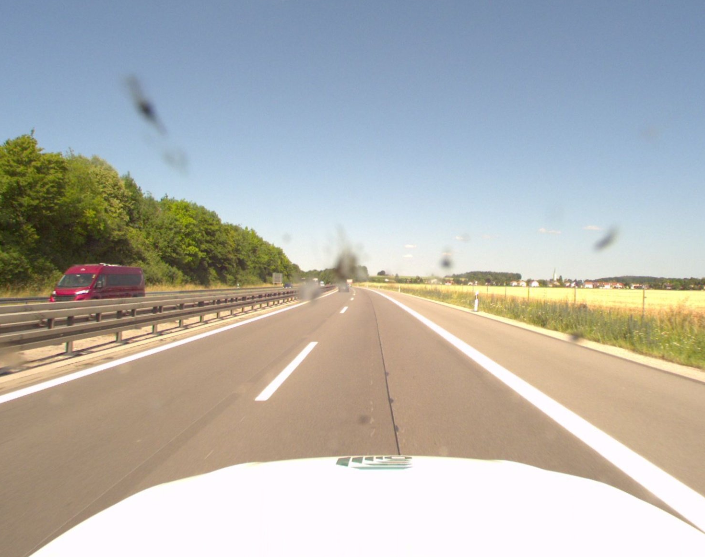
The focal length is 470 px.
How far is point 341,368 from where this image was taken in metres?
8.29

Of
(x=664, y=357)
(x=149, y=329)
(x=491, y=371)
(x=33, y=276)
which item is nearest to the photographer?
(x=491, y=371)

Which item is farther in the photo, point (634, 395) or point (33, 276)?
point (33, 276)

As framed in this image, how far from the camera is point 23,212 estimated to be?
112 ft

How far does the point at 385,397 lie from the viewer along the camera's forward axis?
614 cm

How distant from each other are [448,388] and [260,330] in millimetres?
9821

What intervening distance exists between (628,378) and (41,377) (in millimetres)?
9532

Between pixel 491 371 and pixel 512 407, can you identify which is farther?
pixel 491 371

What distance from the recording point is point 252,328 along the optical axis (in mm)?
16062

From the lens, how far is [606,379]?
22.8 feet

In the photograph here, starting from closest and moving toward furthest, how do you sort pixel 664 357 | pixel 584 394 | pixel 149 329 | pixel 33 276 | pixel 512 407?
1. pixel 512 407
2. pixel 584 394
3. pixel 664 357
4. pixel 149 329
5. pixel 33 276

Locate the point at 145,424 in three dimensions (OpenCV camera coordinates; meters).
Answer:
(-2.27, 1.59, 5.22)

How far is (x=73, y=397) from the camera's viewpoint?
657 cm

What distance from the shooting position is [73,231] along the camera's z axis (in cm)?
4325

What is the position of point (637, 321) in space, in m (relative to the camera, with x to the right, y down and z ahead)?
(8.31, 1.22, 13.22)

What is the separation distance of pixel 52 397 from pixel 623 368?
8.74 meters

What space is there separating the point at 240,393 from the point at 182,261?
63729 mm

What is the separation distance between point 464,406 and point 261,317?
16.5m

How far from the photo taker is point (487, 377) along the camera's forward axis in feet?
23.6

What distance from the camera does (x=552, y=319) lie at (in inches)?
614

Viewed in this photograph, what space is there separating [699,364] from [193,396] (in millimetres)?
8790

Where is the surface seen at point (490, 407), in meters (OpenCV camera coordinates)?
(1.69, 1.54, 5.58)

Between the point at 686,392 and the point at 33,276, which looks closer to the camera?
the point at 686,392
